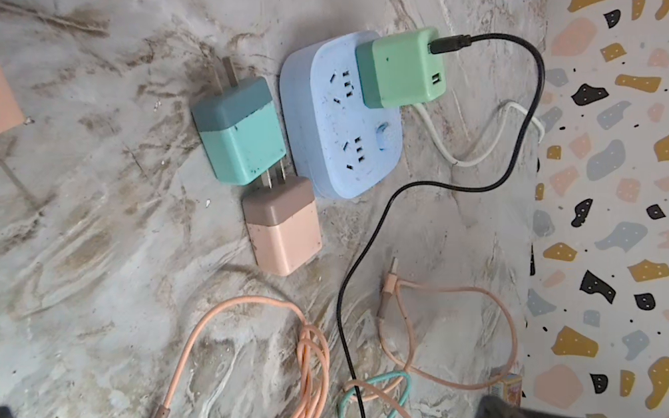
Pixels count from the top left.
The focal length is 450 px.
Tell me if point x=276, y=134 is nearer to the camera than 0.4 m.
Yes.
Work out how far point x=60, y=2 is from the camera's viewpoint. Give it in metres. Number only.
0.170
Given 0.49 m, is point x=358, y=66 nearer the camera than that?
Yes.
